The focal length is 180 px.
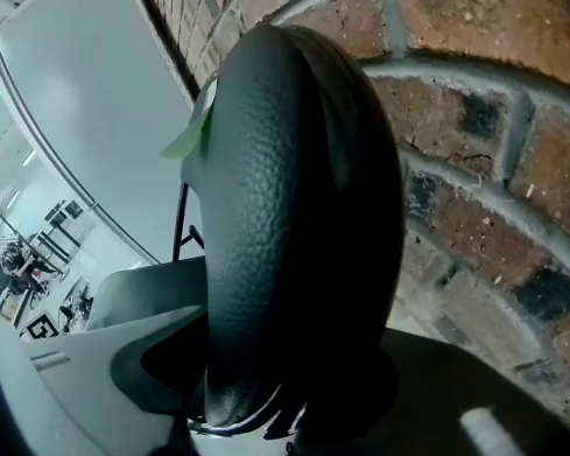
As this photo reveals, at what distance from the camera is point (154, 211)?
57.3 cm

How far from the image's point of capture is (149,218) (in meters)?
0.575

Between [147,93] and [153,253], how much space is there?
0.654 m

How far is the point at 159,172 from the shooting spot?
51.1 centimetres

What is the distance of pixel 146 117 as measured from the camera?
15.49 inches

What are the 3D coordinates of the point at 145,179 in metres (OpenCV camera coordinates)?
(-0.496, -0.176, 0.493)

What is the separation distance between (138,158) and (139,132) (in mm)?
89

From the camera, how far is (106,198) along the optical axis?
0.437 metres

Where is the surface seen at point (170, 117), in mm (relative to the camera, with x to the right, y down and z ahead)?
(-364, -370, 439)

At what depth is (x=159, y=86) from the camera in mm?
366

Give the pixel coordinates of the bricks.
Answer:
[484,98]

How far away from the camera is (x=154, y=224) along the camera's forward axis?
0.599m

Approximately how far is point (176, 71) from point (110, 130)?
29.1cm

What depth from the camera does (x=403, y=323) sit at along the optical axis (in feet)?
0.725

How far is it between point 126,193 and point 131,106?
12.11 inches
